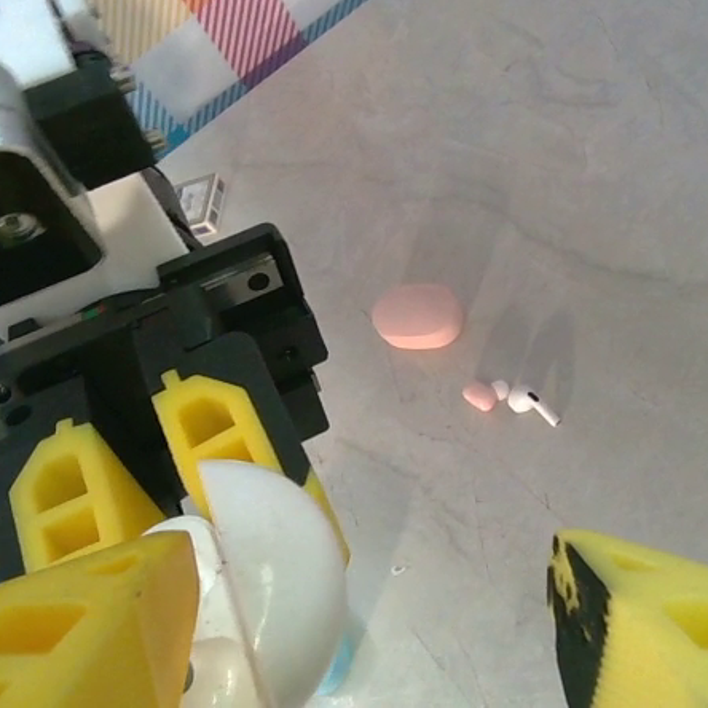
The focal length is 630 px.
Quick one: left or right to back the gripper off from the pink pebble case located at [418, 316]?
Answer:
left
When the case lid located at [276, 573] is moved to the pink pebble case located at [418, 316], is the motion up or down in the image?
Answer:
up
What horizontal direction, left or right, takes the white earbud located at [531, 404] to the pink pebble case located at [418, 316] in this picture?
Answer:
left
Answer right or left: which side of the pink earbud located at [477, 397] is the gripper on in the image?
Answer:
left
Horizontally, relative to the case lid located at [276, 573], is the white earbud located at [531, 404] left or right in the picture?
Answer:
right
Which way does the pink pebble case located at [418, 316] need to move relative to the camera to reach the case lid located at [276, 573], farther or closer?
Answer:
closer
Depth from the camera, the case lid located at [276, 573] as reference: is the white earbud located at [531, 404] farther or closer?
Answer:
farther
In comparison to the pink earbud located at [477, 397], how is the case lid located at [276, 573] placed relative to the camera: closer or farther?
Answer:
closer
